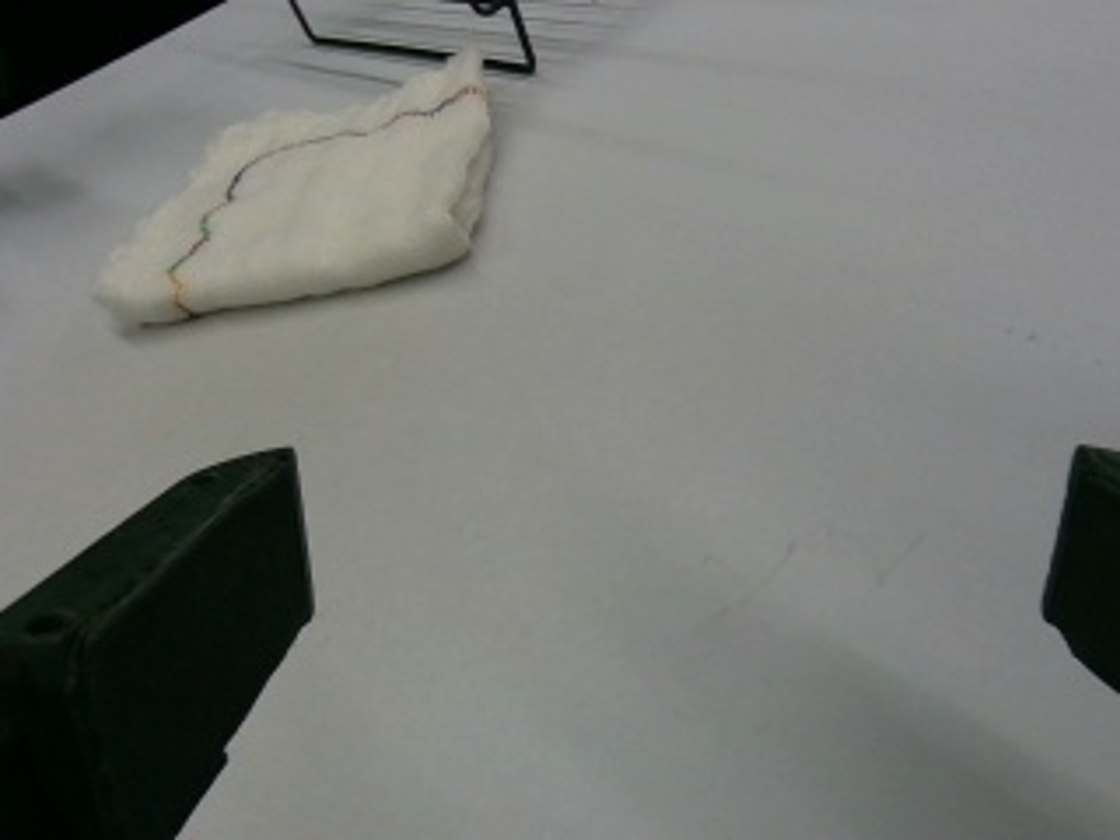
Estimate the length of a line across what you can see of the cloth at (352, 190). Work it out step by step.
Physical size ≈ 15.5 cm
Edge pixels: (106, 268), (489, 147)
Size in pixels = √((489 − 106)² + (268 − 147)²) = 402 px
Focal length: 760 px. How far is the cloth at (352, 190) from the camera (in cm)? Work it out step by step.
Distance = focal length × physical size / size in pixels = 760 × 15.5 / 402 = 29.3 cm
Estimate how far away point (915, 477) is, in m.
0.161
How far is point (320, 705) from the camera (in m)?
0.160
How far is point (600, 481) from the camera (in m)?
0.181
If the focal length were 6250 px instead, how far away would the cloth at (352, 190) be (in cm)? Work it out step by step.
Distance = focal length × physical size / size in pixels = 6250 × 15.5 / 402 = 241.0 cm
